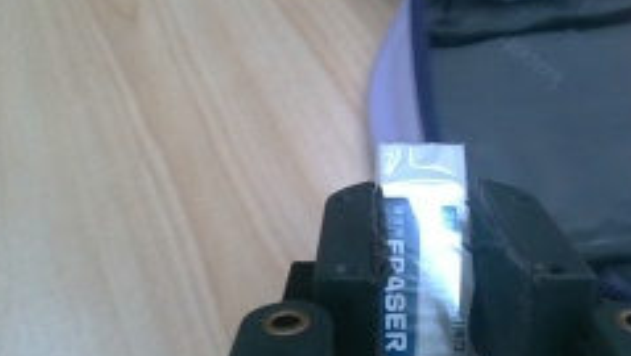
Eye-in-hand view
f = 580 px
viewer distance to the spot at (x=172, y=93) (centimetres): 21.9
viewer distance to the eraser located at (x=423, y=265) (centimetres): 9.5
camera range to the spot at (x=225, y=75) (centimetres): 22.1
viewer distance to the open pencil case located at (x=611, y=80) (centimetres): 18.8
